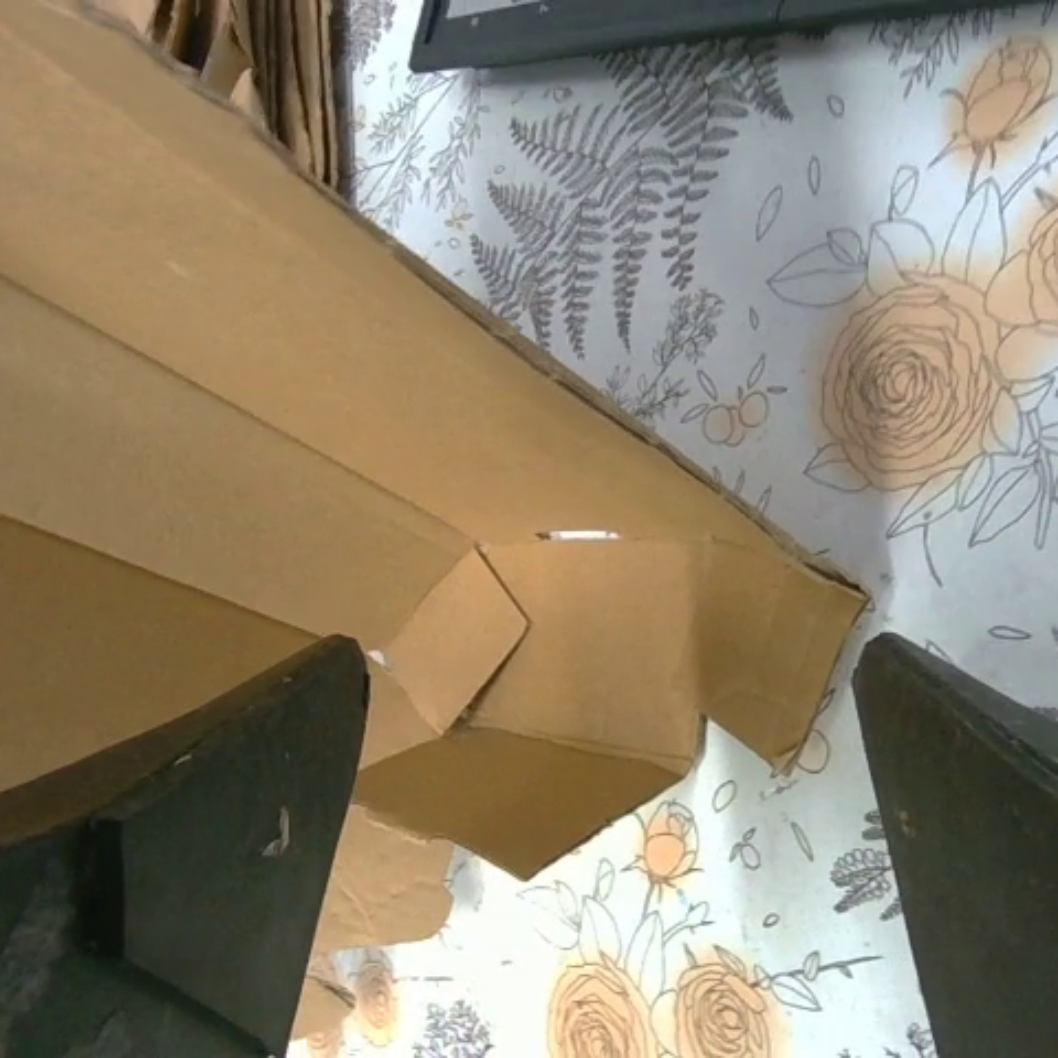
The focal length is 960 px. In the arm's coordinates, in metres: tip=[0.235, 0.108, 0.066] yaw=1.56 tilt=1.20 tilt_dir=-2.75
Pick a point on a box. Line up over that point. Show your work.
Box: pixel (113, 441)
Going straight down, the gripper lands at: (832, 662)
Error right in the picture ≈ -0.111 m
Error up in the picture ≈ 0.049 m
Picture right, in the arm's axes = (cos(yaw), sin(yaw)) = (cos(1.56), sin(1.56)) = (0.011, 1.000)
Picture up, in the arm's axes = (-sin(yaw), cos(yaw)) = (-1.000, 0.011)
Move = error right × picture right + error up × picture up = -0.111 × (0.011, 1.000) + 0.049 × (-1.000, 0.011) = (-0.050, -0.110) m
Target = tip + move = (0.235, 0.108) + (-0.050, -0.110) = (0.185, -0.002) m
Distance to move = √((-0.050)² + (-0.110)²) = 0.121 m
Already lined up (within 0.02 m)? 0.121 ≥ 0.02, so no
